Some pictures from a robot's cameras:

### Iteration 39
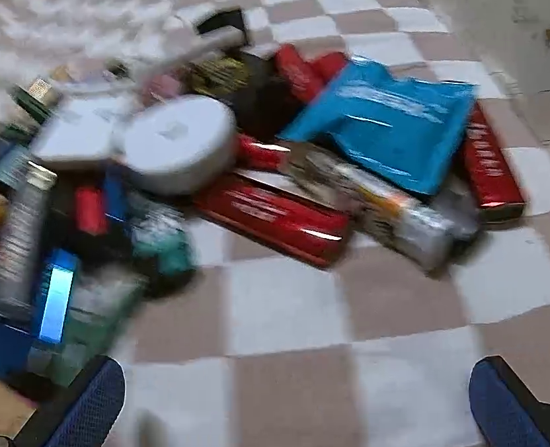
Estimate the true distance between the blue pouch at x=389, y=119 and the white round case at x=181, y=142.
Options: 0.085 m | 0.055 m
0.085 m

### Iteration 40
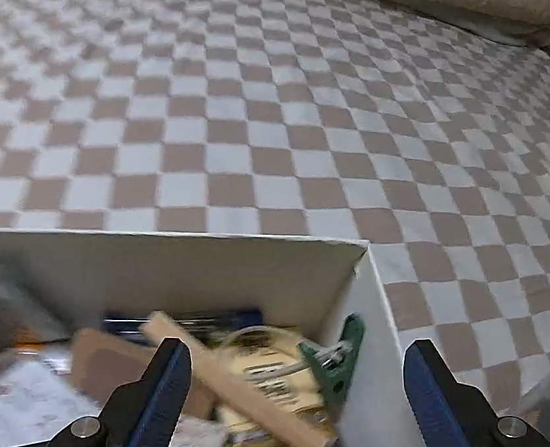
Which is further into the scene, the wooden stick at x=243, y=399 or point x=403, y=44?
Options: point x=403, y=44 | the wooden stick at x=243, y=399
point x=403, y=44
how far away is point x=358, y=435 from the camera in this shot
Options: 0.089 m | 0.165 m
0.165 m
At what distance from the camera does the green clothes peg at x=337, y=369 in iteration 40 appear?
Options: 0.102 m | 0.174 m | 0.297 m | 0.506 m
0.174 m
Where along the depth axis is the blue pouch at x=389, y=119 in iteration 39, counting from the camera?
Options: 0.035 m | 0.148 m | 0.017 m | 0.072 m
0.148 m
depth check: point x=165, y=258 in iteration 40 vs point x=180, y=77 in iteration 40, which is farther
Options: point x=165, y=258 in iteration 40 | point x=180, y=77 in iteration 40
point x=180, y=77 in iteration 40
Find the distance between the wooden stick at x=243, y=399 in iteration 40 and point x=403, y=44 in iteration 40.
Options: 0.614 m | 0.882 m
0.614 m
